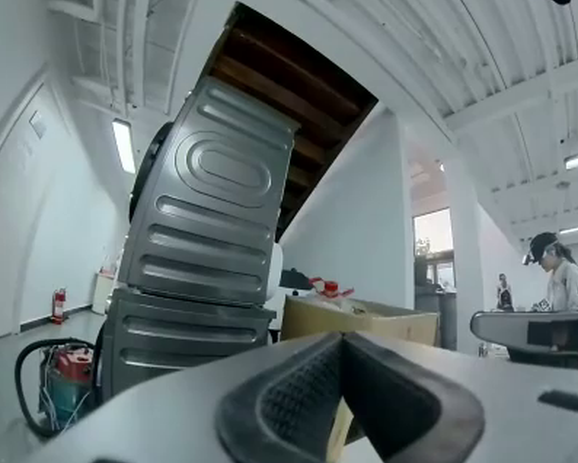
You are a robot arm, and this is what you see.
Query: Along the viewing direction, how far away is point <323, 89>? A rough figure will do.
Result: 151 cm
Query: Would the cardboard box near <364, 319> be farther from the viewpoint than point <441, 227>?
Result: Nope
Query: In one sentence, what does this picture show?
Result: It shows a robot gripper's view over a pale surface in a white-walled room, with stacked grey appliances, a cardboard box and a person in a cap.
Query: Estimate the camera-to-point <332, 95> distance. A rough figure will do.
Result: 155 cm
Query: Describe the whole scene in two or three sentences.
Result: A black gripper hovers over a pale grey surface in a bright room with white walls and a white ceiling with exposed beams. Behind the surface are two stacked grey metal appliances, an open cardboard box with red items on top, and the underside of a wooden staircase. A person wearing a dark cap stands on the right, and a fire extinguisher is on the floor on the left.
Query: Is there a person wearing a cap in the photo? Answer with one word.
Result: Yes
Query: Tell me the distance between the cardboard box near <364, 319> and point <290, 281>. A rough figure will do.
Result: 90 cm
